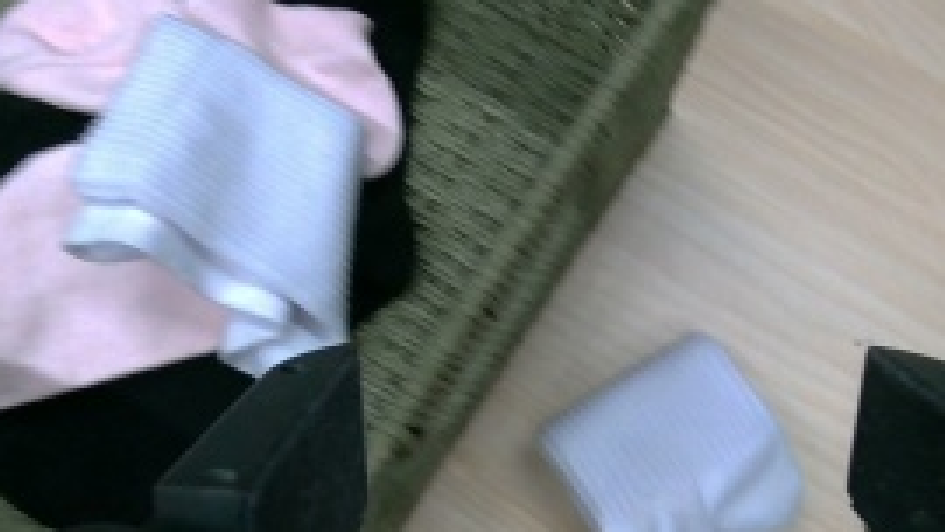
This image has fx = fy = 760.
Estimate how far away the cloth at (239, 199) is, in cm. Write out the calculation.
Actual size: about 7.8 cm
Edges: (190, 283), (306, 87)
Size in the image = sqrt((306 - 190)^2 + (283 - 87)^2) = 228 px
Distance from the camera = focal length * actual size / size in the image = 760 * 7.8 / 228 = 26.0 cm
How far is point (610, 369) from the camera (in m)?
0.287
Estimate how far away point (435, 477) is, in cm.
27.5
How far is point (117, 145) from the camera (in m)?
0.226
